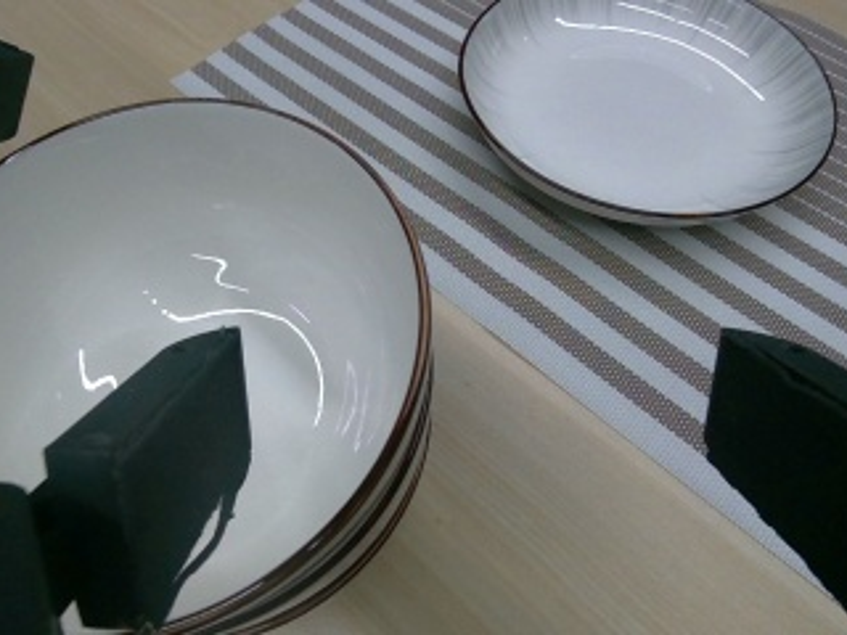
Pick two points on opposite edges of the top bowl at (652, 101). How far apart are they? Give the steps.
Actual size: about 17.1 cm
Edge pixels: (475, 112), (835, 112)
Apparent size = 835 - 475 = 360 px
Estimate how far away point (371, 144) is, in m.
0.302
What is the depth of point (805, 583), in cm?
20.2
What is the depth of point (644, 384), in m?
0.237
